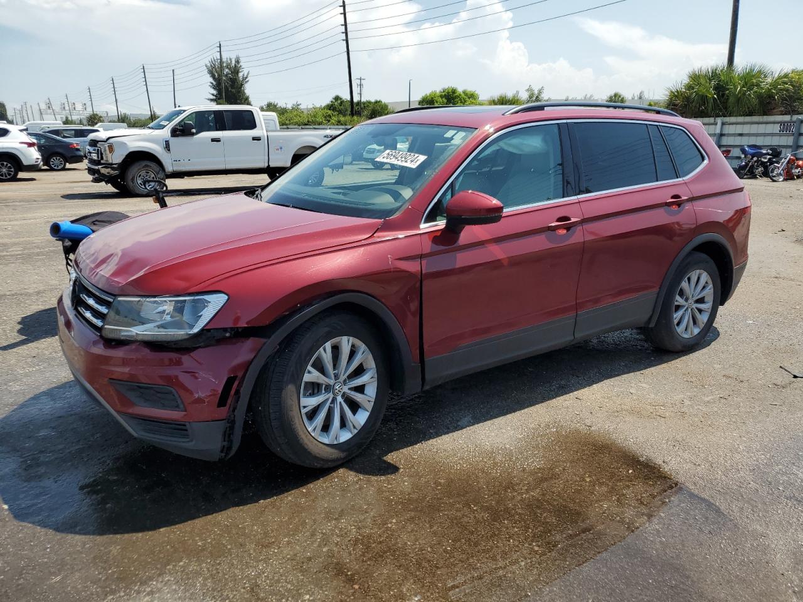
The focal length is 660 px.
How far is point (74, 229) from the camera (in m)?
4.96
